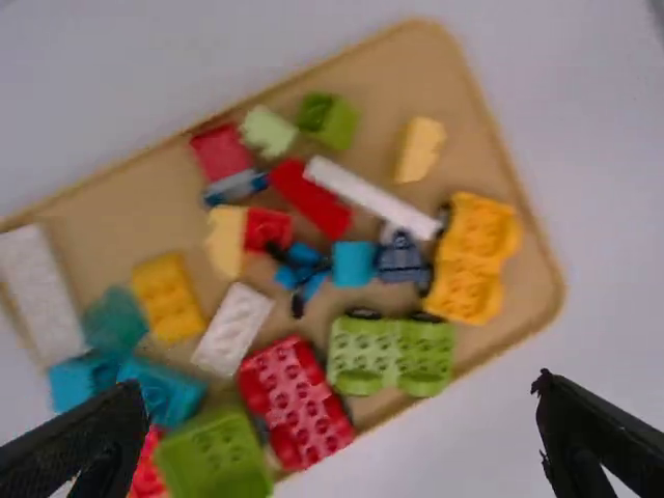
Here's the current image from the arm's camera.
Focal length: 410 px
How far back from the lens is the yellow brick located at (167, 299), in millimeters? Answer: 290 mm.
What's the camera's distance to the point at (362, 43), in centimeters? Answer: 31.2 cm.
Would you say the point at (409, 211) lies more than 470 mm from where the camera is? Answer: No.
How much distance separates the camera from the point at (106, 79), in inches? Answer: 11.7 in.
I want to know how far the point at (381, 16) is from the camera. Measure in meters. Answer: 0.316 m.
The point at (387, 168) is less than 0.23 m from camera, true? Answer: No.
